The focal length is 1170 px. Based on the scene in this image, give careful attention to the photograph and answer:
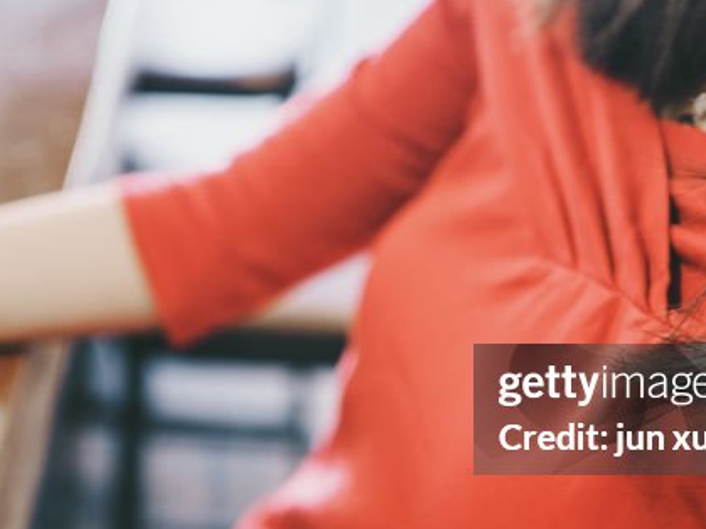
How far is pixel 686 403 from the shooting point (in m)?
0.69

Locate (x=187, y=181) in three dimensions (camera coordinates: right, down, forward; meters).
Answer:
(-0.15, -0.08, 1.07)

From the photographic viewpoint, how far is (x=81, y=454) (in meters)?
2.44

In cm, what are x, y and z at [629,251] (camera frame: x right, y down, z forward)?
(17, -1, 75)

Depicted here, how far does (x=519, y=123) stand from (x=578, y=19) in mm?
99

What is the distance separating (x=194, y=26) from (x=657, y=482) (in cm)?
164

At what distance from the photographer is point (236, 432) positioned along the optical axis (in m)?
2.49

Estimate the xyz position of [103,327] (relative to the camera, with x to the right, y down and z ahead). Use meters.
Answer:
(-0.22, 0.06, 1.04)

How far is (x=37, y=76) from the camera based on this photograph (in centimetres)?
134

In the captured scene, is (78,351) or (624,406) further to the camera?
(78,351)

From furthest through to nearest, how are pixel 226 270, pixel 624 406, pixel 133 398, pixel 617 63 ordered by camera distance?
pixel 133 398 → pixel 226 270 → pixel 617 63 → pixel 624 406

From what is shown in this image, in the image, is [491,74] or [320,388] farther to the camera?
[320,388]

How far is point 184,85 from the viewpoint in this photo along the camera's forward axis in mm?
2043

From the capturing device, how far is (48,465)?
237cm

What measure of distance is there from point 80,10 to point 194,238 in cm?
60

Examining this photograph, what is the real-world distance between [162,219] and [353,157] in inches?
7.1

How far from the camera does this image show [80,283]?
102 cm

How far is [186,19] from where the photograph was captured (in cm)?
218

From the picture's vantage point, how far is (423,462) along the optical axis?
2.66ft

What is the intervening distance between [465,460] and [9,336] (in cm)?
42

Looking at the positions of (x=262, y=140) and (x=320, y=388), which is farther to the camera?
(x=320, y=388)

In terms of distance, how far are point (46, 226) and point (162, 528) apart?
1.36 metres

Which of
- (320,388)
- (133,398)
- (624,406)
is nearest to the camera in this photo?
(624,406)
